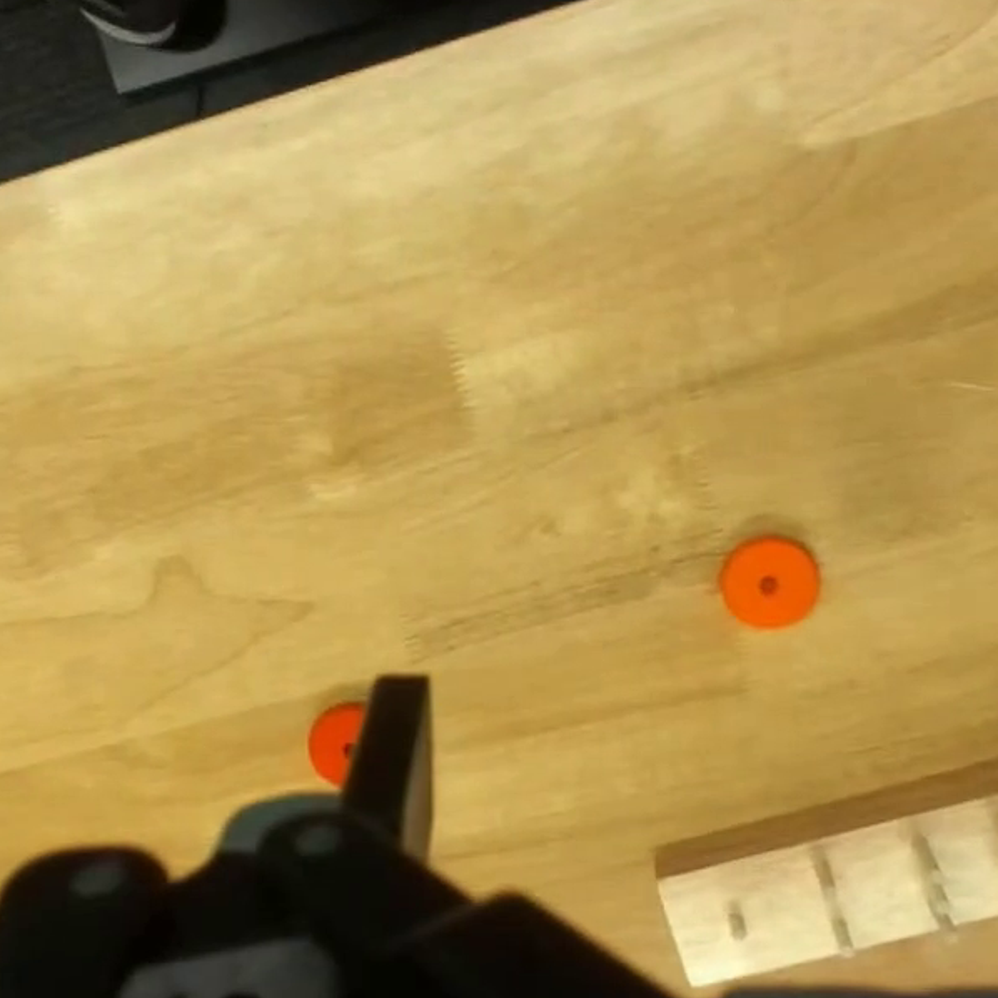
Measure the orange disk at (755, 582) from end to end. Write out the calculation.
Actual size ≈ 3.9 cm
Edges: (720, 582), (820, 582)
Size in pixels = 820 - 720 = 100 px
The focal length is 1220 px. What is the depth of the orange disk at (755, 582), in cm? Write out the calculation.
Depth = focal length × actual size / size in pixels = 1220 × 3.9 / 100 = 47.6 cm
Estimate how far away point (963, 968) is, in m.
0.53
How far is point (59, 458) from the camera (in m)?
0.49
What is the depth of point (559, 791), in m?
0.52
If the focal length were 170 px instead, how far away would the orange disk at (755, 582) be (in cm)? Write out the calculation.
Depth = focal length × actual size / size in pixels = 170 × 3.9 / 100 = 6.6 cm
